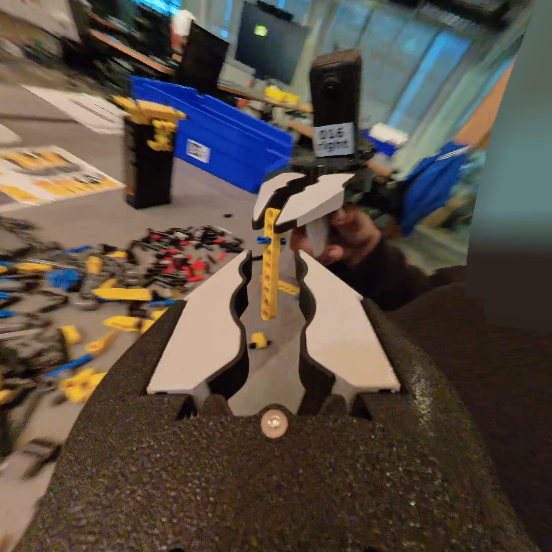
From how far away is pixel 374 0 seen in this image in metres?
4.27

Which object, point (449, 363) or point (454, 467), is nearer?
point (454, 467)

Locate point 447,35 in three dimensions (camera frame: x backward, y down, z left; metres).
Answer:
(-4.110, -4.273, -3.043)

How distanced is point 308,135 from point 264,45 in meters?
4.69

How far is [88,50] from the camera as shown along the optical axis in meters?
2.66

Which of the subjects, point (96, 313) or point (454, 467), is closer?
point (454, 467)

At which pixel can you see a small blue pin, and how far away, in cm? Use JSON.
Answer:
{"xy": [264, 239], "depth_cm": 14.3}

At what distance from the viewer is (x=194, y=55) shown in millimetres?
1609

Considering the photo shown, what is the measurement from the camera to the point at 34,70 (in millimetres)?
2610

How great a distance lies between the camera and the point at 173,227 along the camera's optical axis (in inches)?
12.22

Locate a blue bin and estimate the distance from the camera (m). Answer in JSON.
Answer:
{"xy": [227, 140], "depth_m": 0.433}

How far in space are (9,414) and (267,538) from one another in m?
0.18

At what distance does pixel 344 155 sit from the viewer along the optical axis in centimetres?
24.2

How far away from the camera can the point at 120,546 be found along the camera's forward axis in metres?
0.04

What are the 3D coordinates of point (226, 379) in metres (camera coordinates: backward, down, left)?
(-0.069, 0.031, 0.015)

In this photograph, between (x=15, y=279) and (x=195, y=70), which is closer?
(x=15, y=279)

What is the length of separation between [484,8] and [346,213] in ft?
19.23

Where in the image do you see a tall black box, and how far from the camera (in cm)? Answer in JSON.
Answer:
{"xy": [147, 167], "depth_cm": 28.5}

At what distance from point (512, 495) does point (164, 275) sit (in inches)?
11.26

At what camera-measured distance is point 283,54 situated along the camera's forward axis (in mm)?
4558

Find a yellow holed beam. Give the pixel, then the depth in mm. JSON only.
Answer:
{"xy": [270, 266], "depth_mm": 144}
